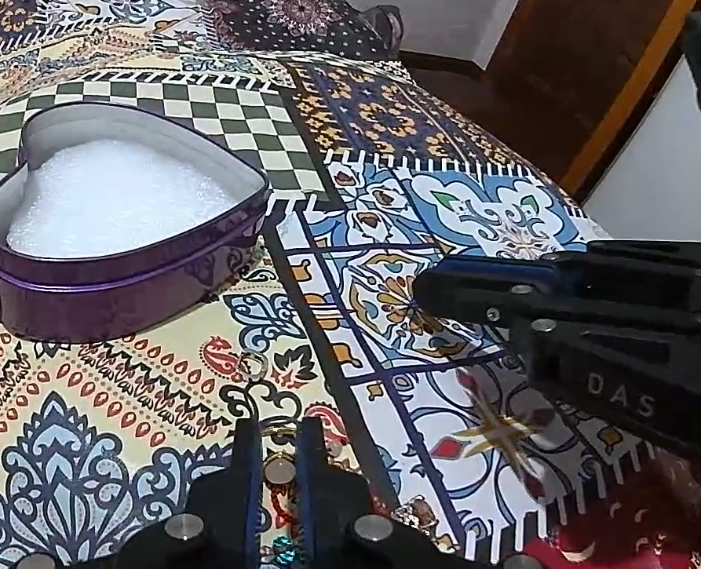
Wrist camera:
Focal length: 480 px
| depth order point x=338, y=354 vs point x=248, y=472 - farther | point x=338, y=354 |
| patchwork bed cover (x, y) | x=93, y=435 |
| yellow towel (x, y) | no yellow towel in this image |
| farther target (point x=495, y=237, point x=187, y=187) | point x=495, y=237 |
